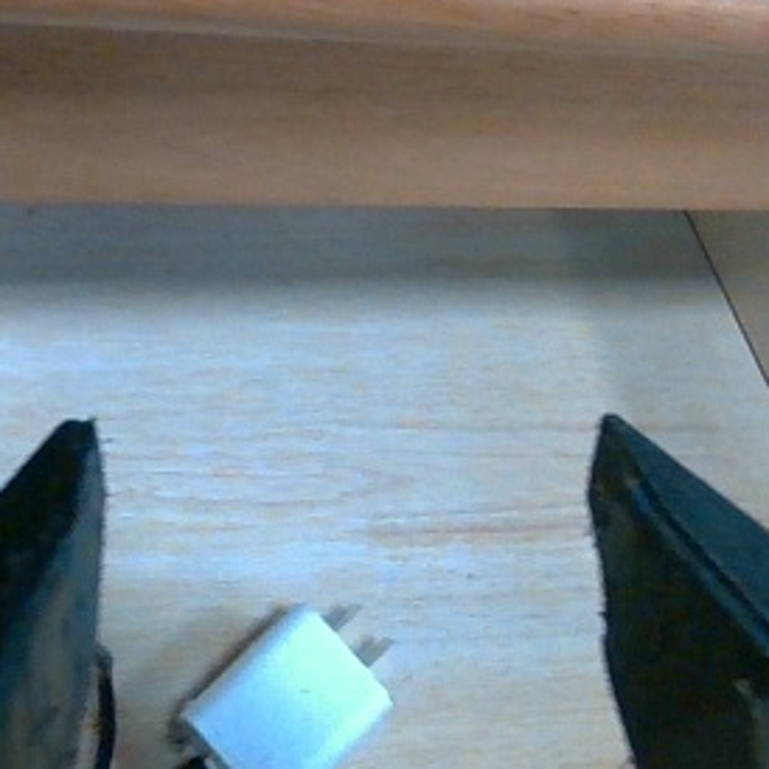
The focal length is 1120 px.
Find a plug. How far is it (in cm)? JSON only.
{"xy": [298, 694], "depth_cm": 29.7}
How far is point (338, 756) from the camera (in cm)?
29.1
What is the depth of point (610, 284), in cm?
44.3
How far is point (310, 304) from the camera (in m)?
0.40
